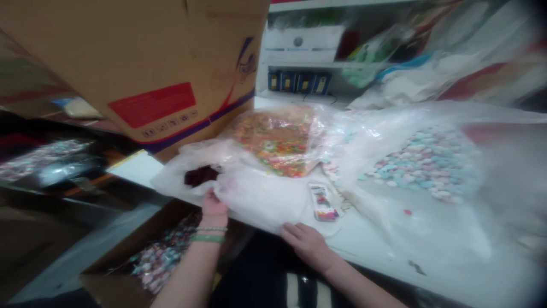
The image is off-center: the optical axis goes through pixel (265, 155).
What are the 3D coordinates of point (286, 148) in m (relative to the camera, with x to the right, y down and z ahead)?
(0.097, -0.044, 0.632)

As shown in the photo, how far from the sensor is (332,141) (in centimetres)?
54.9

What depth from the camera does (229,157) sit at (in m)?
0.512

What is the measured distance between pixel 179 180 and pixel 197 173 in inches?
2.46

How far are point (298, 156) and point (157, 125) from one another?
48.5 cm

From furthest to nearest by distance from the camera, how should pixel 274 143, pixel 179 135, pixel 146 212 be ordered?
1. pixel 146 212
2. pixel 274 143
3. pixel 179 135

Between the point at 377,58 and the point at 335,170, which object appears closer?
the point at 335,170

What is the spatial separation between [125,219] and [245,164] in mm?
1201

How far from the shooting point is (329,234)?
0.363 meters

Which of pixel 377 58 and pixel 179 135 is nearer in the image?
pixel 179 135

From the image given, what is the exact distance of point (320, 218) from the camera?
39.9 cm

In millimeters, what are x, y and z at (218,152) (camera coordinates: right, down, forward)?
(-192, -21, 560)

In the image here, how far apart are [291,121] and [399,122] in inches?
16.17

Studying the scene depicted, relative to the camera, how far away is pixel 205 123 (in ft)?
1.862

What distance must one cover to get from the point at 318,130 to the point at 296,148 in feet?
0.460

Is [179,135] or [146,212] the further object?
[146,212]

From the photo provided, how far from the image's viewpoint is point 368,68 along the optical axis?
777mm

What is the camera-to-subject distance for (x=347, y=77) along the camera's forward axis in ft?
2.812

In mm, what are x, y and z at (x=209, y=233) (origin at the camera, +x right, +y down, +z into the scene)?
(-132, 240, 319)

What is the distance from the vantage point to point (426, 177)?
1.656 feet

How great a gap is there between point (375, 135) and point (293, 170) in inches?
12.37

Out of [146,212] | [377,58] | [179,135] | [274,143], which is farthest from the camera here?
[146,212]

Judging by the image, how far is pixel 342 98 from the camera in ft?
3.914
